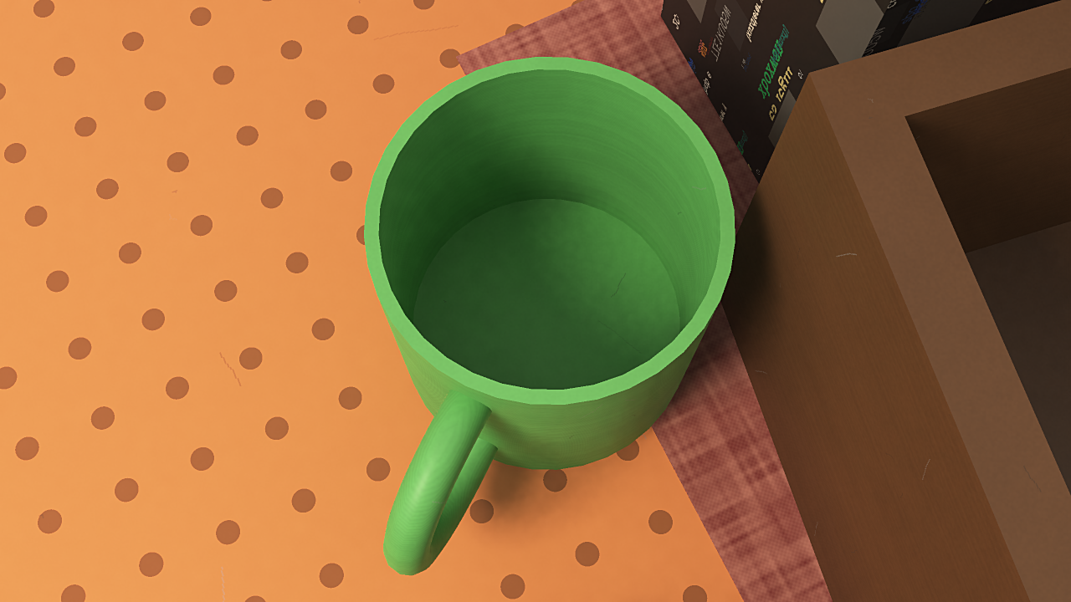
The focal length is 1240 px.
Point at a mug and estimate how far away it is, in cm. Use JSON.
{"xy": [540, 274], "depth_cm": 32.7}
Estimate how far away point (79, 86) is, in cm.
34.8
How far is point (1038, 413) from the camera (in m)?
0.32
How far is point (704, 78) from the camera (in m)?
0.34
